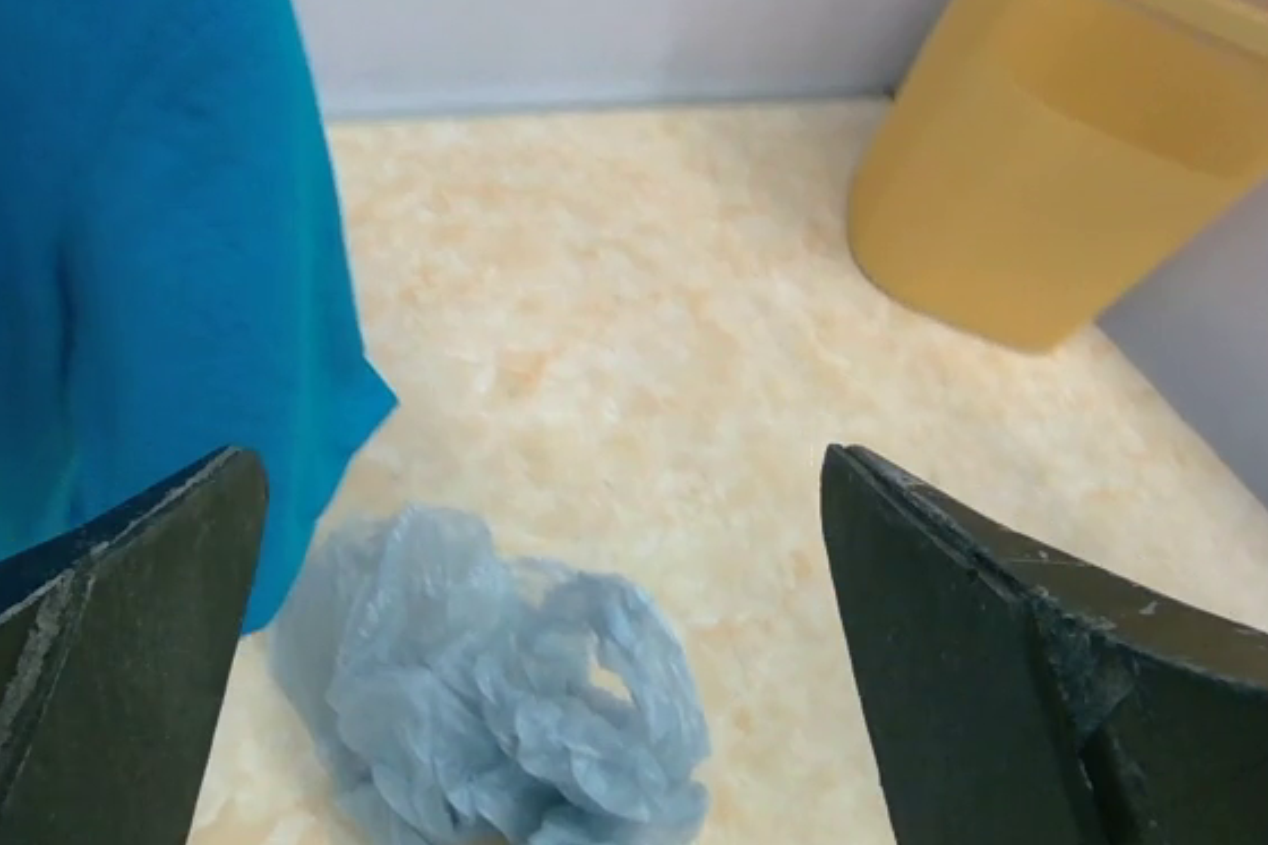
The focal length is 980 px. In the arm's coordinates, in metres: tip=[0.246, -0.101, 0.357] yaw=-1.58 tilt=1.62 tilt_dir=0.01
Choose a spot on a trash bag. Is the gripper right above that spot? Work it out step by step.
Trash bag: at (453, 649)
Going straight down, the gripper lands: below the image
Gap right in the image ~ 0.032 m
Gap up in the image ~ 0.091 m
Image right, in the arm's axes = (cos(yaw), sin(yaw)) = (cos(-1.58), sin(-1.58)) = (-0.009, -1.000)
Image up, in the arm's axes = (-sin(yaw), cos(yaw)) = (1.000, -0.009)
Move = gap right * image right + gap up * image up = 0.032 * (-0.009, -1.000) + 0.091 * (1.000, -0.009) = (0.091, -0.033) m
New position = tip + move = (0.246, -0.101) + (0.091, -0.033) = (0.337, -0.134) m
Distance to move = sqrt(0.091**2 + (-0.033)**2) = 0.097 m
Lined up (within 0.02 m)? 0.097 >= 0.02, so no
